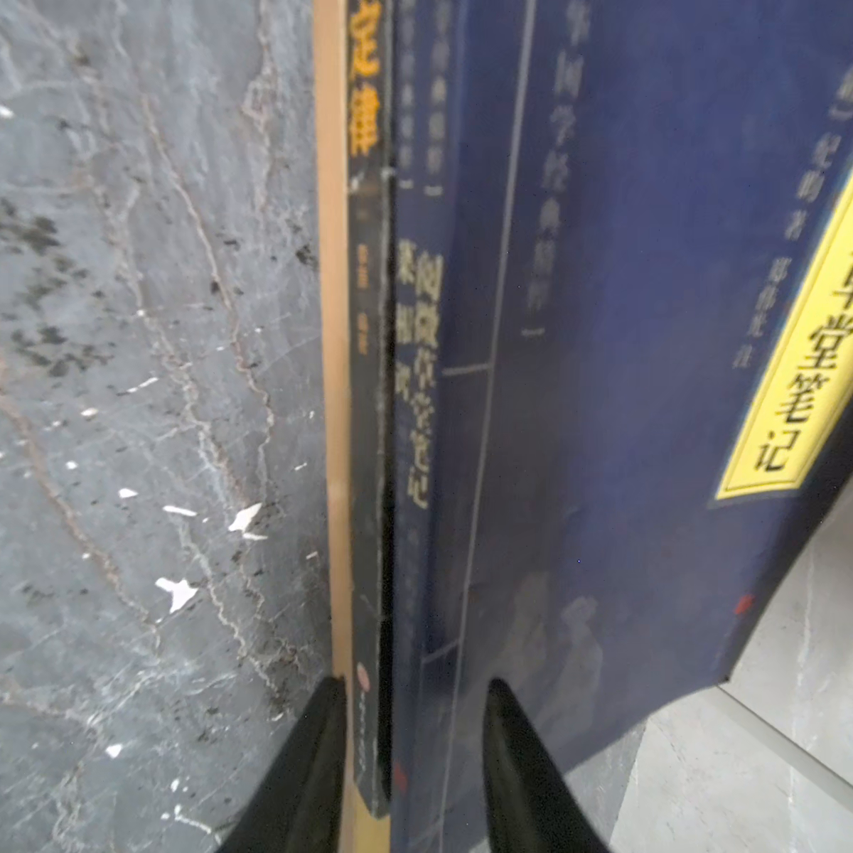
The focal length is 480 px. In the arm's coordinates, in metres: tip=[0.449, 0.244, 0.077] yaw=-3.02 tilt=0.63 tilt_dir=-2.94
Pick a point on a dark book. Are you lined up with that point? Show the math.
Dark book: pixel (372, 443)
Going straight down, the gripper lands at: (408, 702)
Gap right in the image ≈ 0.004 m
Gap up in the image ≈ 0.045 m
Image right, in the arm's axes = (cos(yaw), sin(yaw)) = (cos(-3.02), sin(-3.02)) = (-0.993, -0.121)
Image up, in the arm's axes = (-sin(yaw), cos(yaw)) = (0.121, -0.993)
Move = gap right × image right + gap up × image up = 0.004 × (-0.993, -0.121) + 0.045 × (0.121, -0.993) = (0.001, -0.045) m
Target = tip + move = (0.449, 0.244) + (0.001, -0.045) = (0.450, 0.199) m
Length of the move = √(0.001² + (-0.045)²) = 0.045 m
Lined up (within 0.02 m)? 0.045 ≥ 0.02, so no
